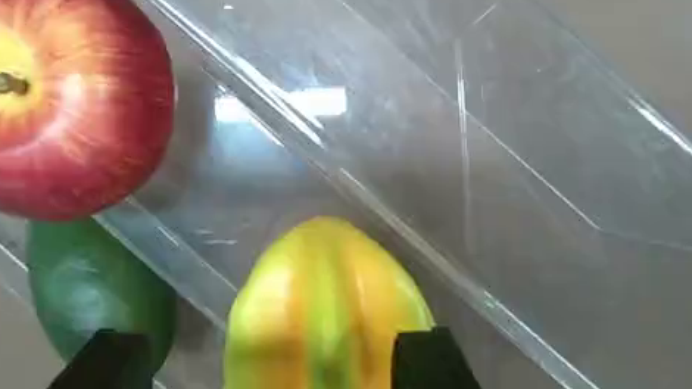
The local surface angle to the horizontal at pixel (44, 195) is 41 degrees.
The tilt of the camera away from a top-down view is 6 degrees.
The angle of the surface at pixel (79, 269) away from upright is 74 degrees.
